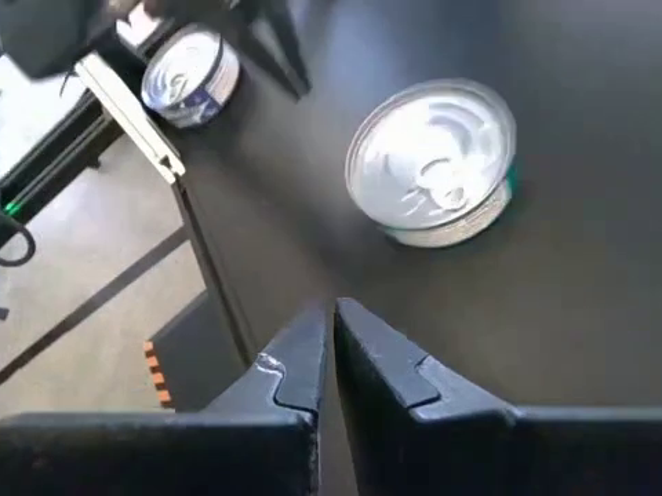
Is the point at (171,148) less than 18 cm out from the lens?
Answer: No.
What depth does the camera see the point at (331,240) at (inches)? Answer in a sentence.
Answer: From the lens, the point at (331,240) is about 11.2 in away.
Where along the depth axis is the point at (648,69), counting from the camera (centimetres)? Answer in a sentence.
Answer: From the viewpoint of this photo, the point at (648,69) is 23.9 cm away.
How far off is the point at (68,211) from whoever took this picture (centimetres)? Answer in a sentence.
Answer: The distance from the camera to the point at (68,211) is 189.5 cm.
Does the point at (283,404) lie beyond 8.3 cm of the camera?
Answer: No.
